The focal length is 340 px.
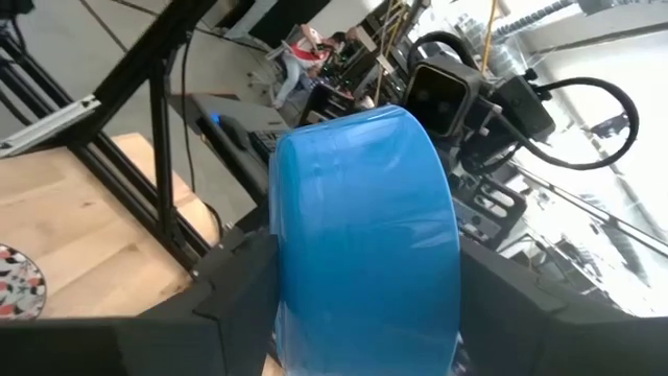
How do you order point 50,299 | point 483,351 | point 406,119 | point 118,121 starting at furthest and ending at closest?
1. point 118,121
2. point 50,299
3. point 406,119
4. point 483,351

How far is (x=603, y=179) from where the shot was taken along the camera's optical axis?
4214 millimetres

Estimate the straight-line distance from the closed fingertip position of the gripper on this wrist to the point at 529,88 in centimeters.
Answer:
22.9

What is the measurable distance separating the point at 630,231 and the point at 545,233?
91.8 centimetres

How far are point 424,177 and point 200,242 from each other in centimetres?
65.3

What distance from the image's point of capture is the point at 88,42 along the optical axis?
226.6 centimetres

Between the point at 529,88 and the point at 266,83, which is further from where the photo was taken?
the point at 266,83

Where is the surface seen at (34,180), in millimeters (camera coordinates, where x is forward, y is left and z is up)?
(494, 437, 15)

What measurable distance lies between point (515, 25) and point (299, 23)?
3.308 meters

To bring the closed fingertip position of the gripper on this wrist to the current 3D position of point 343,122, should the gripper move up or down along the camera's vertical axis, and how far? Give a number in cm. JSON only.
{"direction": "up", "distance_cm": 4.2}

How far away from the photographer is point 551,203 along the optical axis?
15.192 ft

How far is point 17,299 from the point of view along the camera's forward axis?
0.365 metres

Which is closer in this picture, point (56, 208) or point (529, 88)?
point (529, 88)

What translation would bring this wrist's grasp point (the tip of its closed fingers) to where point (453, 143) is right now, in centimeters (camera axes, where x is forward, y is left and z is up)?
(14.2, -8.1, 5.3)

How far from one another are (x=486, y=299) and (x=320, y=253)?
0.042m

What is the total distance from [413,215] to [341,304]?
0.101 ft

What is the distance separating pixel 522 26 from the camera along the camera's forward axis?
3910 mm

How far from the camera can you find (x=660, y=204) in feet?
12.506

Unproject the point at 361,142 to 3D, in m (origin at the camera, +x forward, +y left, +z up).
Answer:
(0.105, -0.010, 0.015)

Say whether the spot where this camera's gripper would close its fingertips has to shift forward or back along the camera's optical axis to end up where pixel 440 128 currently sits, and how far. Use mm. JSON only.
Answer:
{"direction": "forward", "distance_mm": 137}

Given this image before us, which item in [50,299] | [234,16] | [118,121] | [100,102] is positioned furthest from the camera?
[234,16]

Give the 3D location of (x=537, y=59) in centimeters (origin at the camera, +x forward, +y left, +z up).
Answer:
(433.1, -267.0, 169.7)

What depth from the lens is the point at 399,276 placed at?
0.297 ft

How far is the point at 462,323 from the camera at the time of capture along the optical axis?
0.090 metres

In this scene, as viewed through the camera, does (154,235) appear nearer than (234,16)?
Yes

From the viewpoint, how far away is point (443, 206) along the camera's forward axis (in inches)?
3.67

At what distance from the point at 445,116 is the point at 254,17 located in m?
5.705
